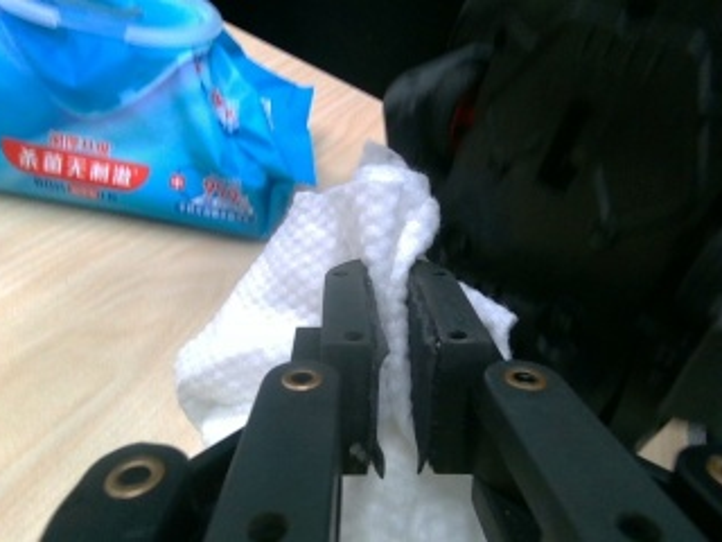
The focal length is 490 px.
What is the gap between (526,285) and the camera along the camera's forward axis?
0.100m

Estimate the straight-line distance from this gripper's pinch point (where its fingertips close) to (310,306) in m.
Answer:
0.019

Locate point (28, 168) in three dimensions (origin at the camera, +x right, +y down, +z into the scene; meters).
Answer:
(-0.149, -0.046, 0.211)

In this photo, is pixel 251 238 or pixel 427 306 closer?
pixel 427 306

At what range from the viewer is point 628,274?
9.1cm

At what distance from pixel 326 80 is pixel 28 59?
0.836 ft

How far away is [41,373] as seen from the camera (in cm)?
17.5

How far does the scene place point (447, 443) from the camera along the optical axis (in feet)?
0.262

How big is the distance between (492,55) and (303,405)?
0.097 meters

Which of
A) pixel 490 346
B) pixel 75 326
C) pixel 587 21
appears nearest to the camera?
pixel 490 346

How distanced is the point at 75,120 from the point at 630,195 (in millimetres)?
220

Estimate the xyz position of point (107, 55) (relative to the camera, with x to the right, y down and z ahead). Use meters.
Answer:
(-0.111, -0.095, 0.208)

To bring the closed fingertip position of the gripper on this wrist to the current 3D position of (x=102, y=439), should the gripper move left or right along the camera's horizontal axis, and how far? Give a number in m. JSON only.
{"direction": "left", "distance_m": 0.095}

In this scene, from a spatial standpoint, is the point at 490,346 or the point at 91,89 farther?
the point at 91,89

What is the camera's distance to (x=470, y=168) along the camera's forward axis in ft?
0.422

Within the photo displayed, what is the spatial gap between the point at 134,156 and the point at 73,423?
12.1 cm

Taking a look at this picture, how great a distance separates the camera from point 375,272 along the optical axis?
0.105 metres

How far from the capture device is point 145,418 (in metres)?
0.176

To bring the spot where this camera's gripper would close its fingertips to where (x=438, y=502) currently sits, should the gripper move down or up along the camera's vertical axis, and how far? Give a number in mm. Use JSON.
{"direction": "down", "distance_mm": 31}

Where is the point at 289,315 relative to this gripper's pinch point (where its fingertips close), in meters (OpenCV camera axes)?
(-0.022, 0.003, 0.006)

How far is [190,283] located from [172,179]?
0.051 metres

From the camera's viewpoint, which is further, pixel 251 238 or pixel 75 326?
pixel 251 238

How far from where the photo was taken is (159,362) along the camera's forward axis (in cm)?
19.2

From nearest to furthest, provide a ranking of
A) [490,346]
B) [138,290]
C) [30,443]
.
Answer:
[490,346]
[30,443]
[138,290]

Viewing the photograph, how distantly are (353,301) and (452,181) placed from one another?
0.047 meters

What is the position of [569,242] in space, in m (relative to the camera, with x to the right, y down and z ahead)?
(0.044, -0.006, 0.106)

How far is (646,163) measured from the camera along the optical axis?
0.077 meters
